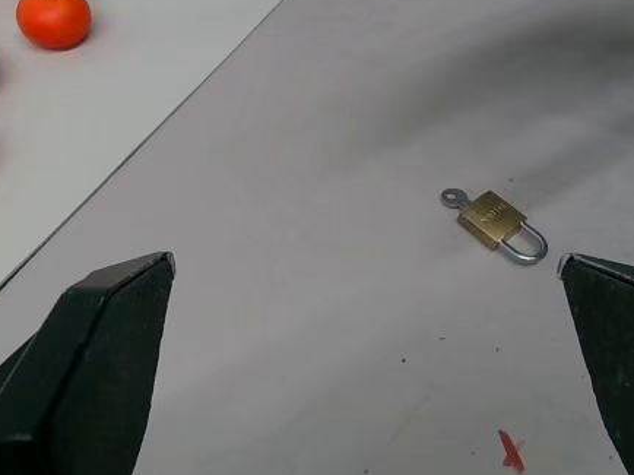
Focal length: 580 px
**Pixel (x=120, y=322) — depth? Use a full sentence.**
Measured from the camera, pixel (x=120, y=322) is 78 millimeters away.

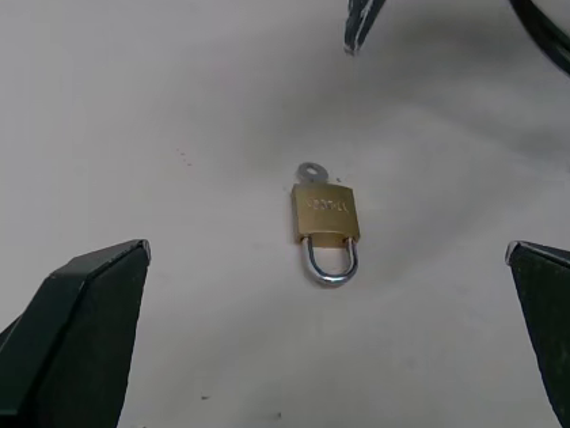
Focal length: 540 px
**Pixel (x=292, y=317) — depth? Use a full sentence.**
Measured from the camera, pixel (x=292, y=317) is 178 millimeters away.

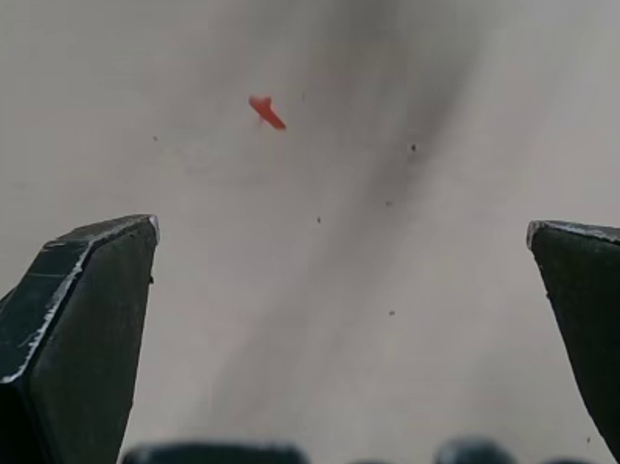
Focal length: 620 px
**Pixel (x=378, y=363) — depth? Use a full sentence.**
Measured from the camera, pixel (x=378, y=363) is 176 millimeters away.

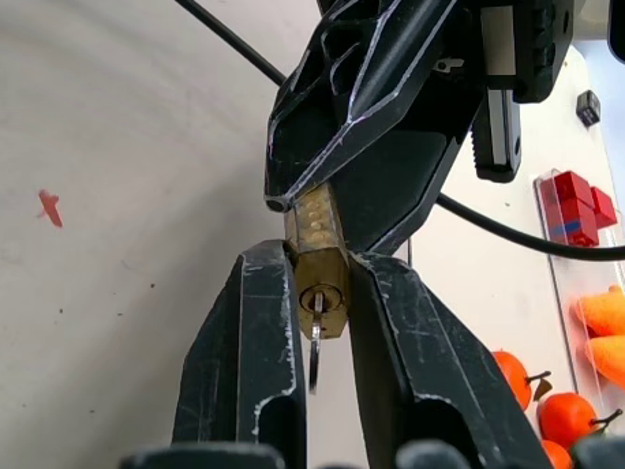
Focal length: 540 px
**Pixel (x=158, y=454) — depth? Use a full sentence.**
Measured from the camera, pixel (x=158, y=454) is 53 millimeters away.

